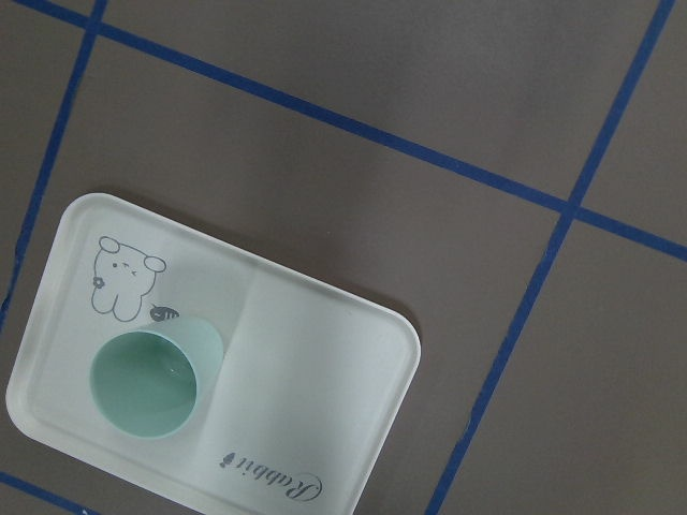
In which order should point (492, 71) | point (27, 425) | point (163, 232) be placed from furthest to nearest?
point (27, 425), point (163, 232), point (492, 71)

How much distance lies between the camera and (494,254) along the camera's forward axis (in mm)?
387

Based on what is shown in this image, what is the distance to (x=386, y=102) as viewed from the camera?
381mm

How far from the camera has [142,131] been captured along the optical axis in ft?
1.311

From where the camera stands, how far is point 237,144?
39.5 cm

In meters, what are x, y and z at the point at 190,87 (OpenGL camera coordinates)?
(-0.122, 0.134, -0.393)

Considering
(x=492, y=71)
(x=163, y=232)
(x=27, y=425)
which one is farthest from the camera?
(x=27, y=425)

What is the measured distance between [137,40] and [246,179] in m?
0.139

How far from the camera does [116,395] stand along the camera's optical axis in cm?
35.2

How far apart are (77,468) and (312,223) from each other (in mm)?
304

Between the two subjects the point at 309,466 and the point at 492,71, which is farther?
the point at 309,466

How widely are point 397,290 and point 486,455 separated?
0.155 m

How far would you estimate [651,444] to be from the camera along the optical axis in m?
0.394

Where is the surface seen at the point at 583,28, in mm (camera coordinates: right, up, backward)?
(177, 168, -364)

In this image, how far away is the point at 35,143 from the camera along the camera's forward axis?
40.8 cm

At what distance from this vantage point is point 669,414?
0.390 meters

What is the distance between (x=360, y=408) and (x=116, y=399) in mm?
185

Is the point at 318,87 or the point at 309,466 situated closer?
the point at 318,87

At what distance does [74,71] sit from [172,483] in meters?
0.354

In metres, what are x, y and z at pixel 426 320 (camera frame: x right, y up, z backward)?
(0.067, -0.052, -0.397)

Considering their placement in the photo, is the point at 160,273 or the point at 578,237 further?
the point at 160,273

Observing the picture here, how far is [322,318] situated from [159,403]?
0.454 ft

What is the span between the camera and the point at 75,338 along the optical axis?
42.1 cm
